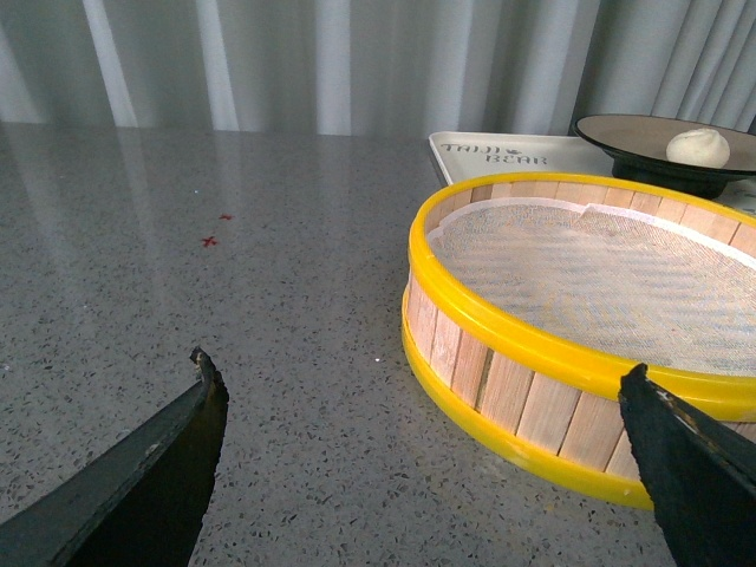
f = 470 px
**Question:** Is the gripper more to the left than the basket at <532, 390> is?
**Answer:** Yes.

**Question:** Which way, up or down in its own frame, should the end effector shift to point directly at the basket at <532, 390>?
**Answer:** down

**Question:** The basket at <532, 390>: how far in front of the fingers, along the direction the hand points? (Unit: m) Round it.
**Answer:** 0.06

